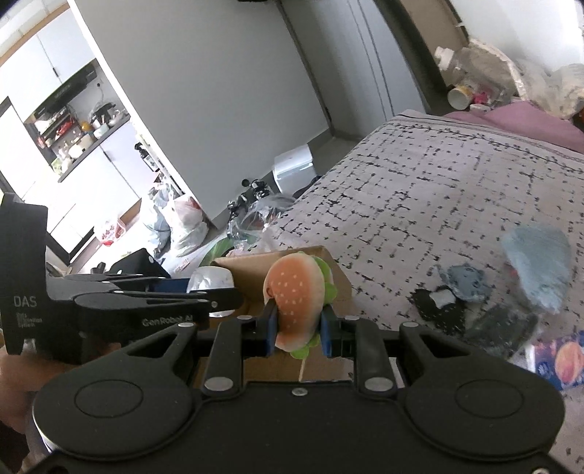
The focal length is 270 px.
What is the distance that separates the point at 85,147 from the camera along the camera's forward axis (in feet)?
5.469

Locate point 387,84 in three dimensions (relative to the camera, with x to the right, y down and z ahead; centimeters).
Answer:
(40.5, -72.2, 106.4)

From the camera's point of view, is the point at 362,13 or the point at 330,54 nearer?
the point at 362,13

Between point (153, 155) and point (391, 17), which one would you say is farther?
point (153, 155)

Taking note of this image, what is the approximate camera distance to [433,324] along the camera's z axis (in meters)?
0.246

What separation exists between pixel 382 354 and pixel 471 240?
1.002 feet

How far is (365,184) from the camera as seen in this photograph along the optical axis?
45.3 centimetres

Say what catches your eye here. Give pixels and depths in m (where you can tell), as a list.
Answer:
- plush burger (297, 296): 0.124 m
- fluffy blue toy (537, 263)

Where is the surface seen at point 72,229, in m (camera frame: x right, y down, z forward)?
(-2.397, -0.115, 2.132)

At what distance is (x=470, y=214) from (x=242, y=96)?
4.061ft

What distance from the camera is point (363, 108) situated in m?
1.299

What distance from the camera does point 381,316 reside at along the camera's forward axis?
0.291 m

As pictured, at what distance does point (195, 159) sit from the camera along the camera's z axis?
1206 millimetres

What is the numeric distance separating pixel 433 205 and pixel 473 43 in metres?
0.465

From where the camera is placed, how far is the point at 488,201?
1.055 feet

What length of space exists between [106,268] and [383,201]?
2091 mm

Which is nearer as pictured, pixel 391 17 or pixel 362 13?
pixel 391 17

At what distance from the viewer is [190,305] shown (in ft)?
0.494
